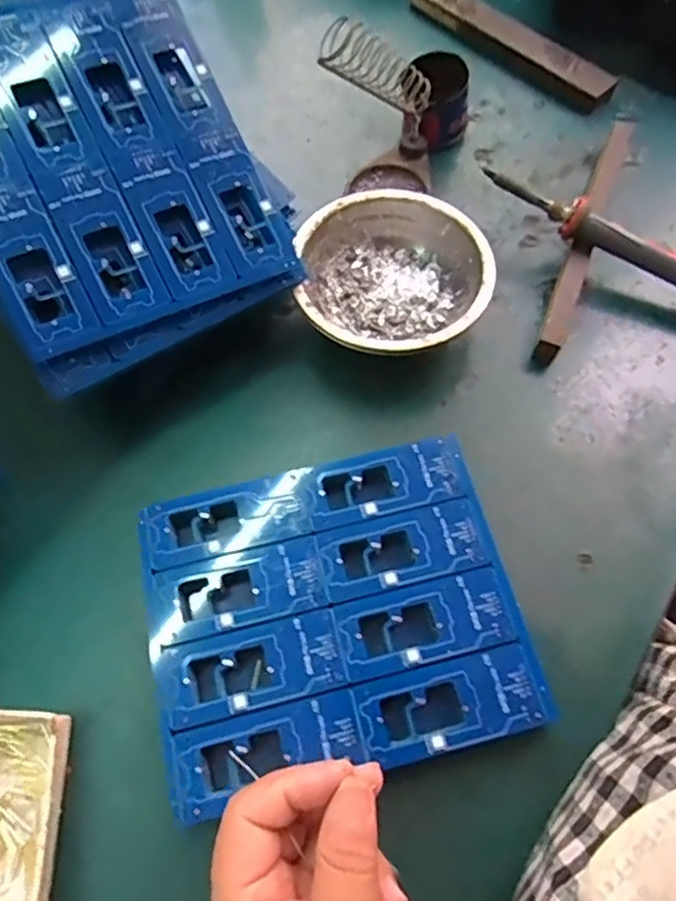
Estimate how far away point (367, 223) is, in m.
0.377
